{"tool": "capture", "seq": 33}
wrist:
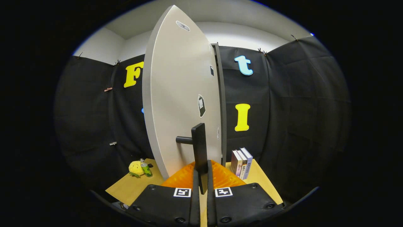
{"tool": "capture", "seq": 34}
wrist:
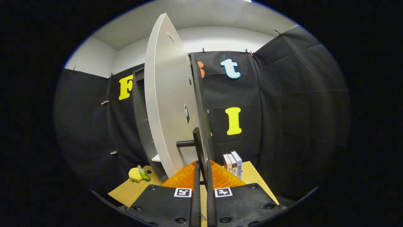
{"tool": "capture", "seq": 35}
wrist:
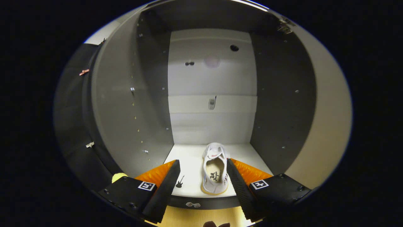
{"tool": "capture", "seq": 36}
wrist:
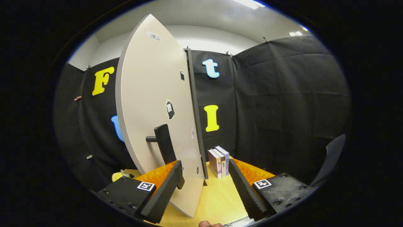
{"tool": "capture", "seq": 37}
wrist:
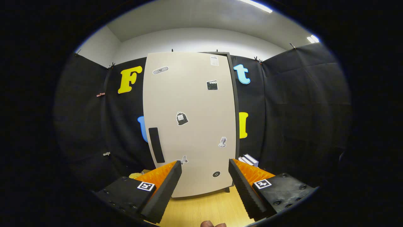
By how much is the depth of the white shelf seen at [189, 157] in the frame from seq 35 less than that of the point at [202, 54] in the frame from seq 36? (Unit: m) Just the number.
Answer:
0.609
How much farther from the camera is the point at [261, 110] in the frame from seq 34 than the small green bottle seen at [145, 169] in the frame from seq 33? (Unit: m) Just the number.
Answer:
0.395
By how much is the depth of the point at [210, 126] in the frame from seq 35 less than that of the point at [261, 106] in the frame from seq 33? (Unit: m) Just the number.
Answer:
0.537
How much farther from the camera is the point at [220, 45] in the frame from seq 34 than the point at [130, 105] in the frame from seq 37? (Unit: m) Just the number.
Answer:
0.184
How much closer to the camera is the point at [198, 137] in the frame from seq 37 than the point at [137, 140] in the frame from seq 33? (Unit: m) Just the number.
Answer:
0.524
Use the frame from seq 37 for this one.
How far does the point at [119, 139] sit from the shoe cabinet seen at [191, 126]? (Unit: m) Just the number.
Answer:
0.851
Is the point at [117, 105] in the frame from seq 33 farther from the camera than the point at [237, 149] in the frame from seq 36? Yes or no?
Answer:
No
